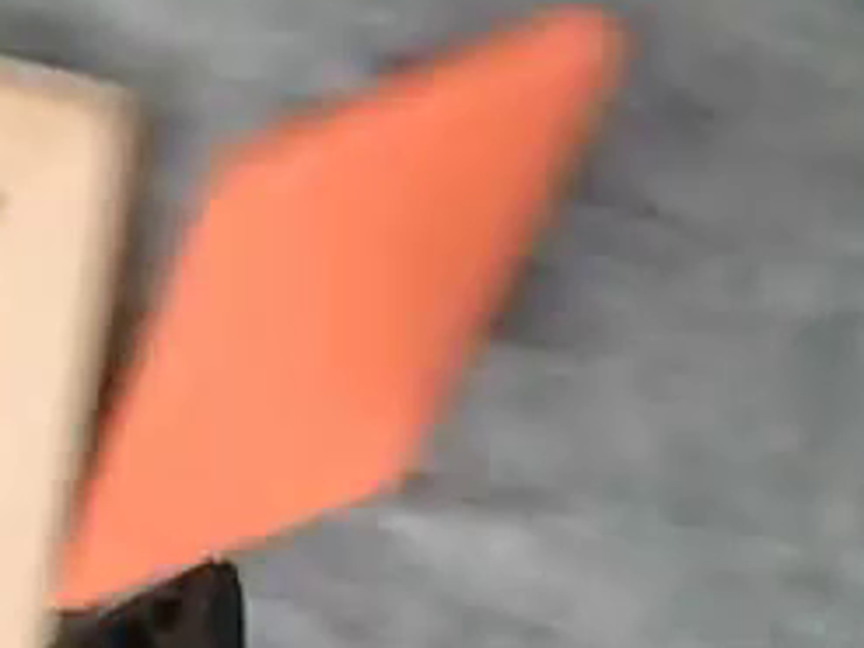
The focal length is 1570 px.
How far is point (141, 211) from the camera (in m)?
0.147
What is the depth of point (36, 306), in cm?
14.1
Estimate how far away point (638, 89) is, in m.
0.142
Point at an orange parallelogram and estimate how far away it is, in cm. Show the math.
Position in the image: (344, 302)
Edges: (187, 228), (453, 377)
Apparent size = sqrt((453 - 187)^2 + (377 - 228)^2) = 305 px
Physical size ≈ 2.7 cm
Depth = focal length * physical size / apparent size = 1570 * 2.7 / 305 = 13.9 cm
